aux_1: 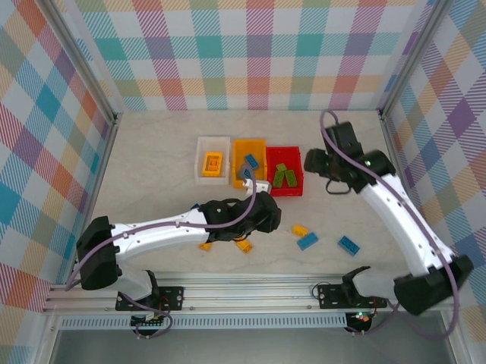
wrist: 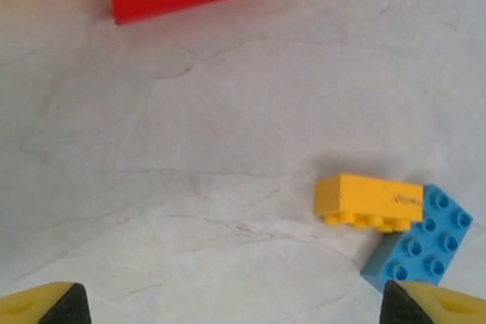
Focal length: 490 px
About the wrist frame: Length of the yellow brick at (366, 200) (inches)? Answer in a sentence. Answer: I make the yellow brick at (366, 200) about 2.2 inches.
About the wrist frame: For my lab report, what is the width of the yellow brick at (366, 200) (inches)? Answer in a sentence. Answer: I'd say 1.1 inches.
